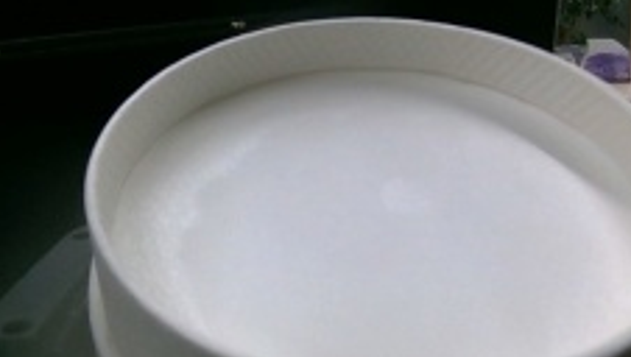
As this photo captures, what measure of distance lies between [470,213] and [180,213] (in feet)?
0.126

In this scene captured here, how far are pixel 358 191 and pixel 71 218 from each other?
1337 millimetres

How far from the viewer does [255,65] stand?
0.316 feet

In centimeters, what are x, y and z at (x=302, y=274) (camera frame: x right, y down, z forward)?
(-0.2, 1.2, 7.5)

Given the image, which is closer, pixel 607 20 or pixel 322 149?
pixel 322 149

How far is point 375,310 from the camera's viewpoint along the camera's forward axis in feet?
0.233

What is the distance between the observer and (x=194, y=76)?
0.090 m

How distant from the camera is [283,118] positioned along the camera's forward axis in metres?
0.093

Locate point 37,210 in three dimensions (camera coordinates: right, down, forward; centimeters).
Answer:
(-58.9, 6.8, 126.6)

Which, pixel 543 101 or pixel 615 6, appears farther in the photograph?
pixel 615 6

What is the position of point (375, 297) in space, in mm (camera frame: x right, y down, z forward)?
(7, 14, 72)

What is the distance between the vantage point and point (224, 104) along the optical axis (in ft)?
0.306

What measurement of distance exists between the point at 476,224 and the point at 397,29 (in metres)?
0.037

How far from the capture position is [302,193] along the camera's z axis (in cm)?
8.4

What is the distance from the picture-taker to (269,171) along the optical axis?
86mm

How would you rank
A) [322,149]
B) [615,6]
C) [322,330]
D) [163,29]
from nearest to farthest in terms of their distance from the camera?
[322,330] < [322,149] < [163,29] < [615,6]

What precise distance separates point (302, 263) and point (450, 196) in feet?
0.076

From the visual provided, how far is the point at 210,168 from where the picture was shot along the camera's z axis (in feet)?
0.280

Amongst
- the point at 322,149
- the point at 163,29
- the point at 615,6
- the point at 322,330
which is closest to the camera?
the point at 322,330

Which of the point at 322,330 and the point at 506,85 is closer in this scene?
the point at 322,330

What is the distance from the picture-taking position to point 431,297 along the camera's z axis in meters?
0.073

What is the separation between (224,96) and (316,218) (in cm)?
2.7

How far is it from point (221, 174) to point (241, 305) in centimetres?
2.2
